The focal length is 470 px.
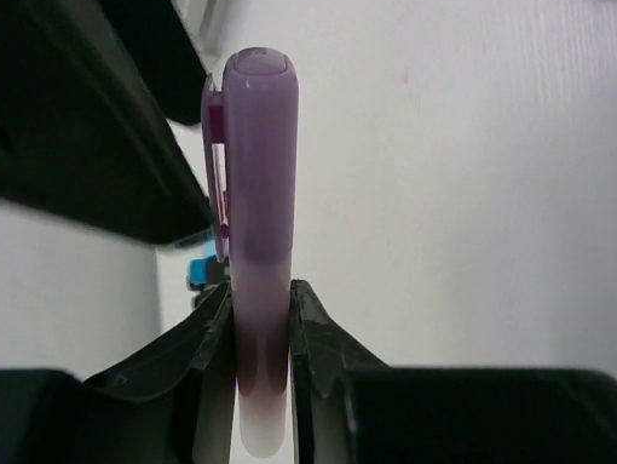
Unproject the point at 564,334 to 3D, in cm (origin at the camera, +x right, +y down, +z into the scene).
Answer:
(12.9, 5.2, 24.4)

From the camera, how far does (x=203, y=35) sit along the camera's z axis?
0.49 metres

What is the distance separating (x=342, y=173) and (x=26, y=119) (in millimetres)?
307

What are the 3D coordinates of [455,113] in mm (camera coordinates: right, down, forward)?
(88, -71, 290)

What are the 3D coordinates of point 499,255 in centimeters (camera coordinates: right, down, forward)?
(10.6, 1.3, 27.0)

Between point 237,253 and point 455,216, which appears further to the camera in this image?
point 455,216

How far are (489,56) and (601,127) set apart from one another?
7.6cm

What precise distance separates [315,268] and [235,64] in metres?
0.31

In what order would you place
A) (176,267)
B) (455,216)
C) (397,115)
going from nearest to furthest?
(455,216)
(397,115)
(176,267)

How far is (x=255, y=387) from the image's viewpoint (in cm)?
12.1

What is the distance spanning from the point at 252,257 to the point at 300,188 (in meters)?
0.31

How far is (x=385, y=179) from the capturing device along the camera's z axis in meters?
0.33

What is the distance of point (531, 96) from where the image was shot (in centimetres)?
25.6

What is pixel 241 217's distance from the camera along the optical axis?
9.4cm

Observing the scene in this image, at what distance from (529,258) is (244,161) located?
21.5 centimetres

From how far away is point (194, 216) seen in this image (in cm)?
7.9

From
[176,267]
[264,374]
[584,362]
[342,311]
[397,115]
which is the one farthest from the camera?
[176,267]

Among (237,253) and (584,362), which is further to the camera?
(584,362)

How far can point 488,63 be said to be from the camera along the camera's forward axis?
0.902 feet

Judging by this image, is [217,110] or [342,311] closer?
[217,110]

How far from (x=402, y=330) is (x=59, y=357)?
19.82 inches

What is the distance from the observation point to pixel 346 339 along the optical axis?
0.10 metres

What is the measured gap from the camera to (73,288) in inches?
24.93
